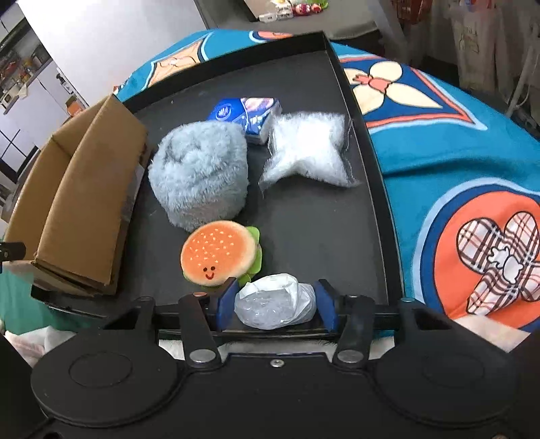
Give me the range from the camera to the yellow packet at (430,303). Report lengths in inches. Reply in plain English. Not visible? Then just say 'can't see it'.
can't see it
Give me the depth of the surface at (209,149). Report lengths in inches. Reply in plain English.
About 6.0 in from the camera.
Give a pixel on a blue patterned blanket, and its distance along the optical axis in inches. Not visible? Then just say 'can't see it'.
(456,152), 6.5 in
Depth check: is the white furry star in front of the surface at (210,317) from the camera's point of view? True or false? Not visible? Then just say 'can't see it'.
False
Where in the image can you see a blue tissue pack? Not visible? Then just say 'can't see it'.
(246,113)
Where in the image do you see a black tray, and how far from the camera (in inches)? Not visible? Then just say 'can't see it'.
(304,220), 7.0 in
